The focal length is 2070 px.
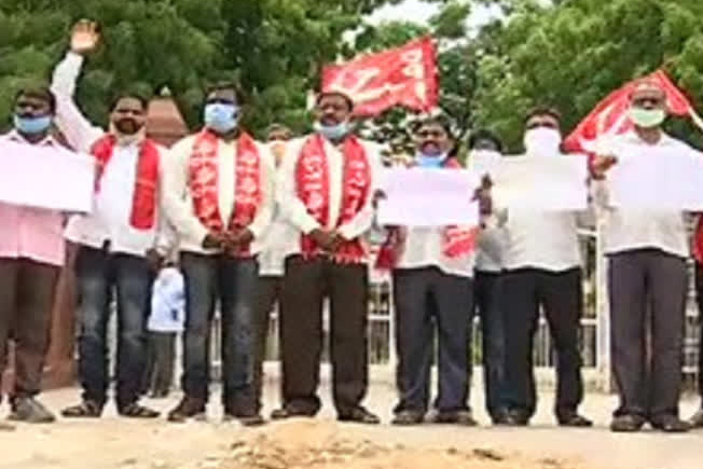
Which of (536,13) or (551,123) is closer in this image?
(551,123)

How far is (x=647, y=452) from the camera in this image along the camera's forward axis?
31.1ft

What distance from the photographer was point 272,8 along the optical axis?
91.3ft

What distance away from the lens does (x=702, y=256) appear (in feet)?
35.4

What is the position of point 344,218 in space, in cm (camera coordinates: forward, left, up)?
(1081, 4, 8)

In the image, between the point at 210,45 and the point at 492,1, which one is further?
the point at 492,1

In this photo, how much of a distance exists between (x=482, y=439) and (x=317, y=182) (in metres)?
1.71

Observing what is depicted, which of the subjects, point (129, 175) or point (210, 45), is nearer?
point (129, 175)

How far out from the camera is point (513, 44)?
36526 mm

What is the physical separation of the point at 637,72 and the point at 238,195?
2019 centimetres

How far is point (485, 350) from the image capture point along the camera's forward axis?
11.5 m

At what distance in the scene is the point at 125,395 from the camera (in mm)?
11117

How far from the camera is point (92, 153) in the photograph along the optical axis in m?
11.1

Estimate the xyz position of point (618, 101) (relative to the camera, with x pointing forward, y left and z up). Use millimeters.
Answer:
(14814, -1907, 948)

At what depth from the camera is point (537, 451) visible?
29.9 feet

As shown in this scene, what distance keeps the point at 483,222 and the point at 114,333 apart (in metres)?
2.29

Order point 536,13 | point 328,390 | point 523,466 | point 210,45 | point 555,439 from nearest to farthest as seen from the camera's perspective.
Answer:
point 523,466 < point 555,439 < point 328,390 < point 210,45 < point 536,13

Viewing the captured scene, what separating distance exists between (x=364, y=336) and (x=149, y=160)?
149 cm

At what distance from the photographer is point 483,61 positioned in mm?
41744

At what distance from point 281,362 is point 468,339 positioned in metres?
1.01

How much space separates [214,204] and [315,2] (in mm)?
19164

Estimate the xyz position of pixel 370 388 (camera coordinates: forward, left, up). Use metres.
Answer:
(18.07, -0.16, -1.34)

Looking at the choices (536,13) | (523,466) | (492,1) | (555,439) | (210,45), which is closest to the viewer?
(523,466)
